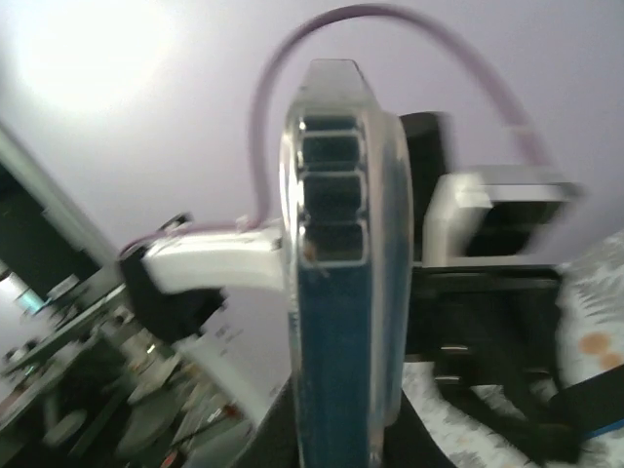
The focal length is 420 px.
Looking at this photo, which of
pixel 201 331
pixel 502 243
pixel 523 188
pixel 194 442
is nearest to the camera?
pixel 523 188

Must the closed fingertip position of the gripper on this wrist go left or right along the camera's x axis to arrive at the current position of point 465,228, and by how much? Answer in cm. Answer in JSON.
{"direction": "right", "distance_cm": 6.6}

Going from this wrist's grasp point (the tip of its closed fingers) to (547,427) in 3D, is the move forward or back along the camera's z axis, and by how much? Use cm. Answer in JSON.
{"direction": "forward", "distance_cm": 6.7}

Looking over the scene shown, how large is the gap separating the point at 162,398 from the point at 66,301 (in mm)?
689

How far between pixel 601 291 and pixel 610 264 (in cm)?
6.2

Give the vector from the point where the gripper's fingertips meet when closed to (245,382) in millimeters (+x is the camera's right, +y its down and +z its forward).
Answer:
(-92, 153, 437)

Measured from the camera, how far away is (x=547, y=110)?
0.695 meters

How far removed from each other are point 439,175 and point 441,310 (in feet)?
0.305

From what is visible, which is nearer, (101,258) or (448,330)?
(448,330)

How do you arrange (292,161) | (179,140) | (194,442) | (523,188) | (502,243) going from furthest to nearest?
(194,442) > (179,140) > (502,243) > (523,188) > (292,161)

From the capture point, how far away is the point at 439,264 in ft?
0.777

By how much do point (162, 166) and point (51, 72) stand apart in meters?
0.235

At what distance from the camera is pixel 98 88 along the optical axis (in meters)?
0.748

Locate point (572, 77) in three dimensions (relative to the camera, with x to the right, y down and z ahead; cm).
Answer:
(43.7, -26.3, 67.3)

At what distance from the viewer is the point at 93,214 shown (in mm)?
838

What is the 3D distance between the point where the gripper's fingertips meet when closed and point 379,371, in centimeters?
4.0

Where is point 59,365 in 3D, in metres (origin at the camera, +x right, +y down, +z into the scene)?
(-2.093, 1.092, 3.584)

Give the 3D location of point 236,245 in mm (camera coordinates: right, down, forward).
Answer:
(-70, 11, 397)

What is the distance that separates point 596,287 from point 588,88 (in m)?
0.335

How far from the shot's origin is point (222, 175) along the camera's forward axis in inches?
30.92

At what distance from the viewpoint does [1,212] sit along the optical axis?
90.6cm

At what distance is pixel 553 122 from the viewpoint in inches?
27.56

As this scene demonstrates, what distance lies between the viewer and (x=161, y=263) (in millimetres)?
444

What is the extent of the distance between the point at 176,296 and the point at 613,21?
2.539ft

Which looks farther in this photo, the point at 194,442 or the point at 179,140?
the point at 194,442

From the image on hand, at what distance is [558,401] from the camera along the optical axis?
0.171 metres

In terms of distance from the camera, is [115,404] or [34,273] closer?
[34,273]
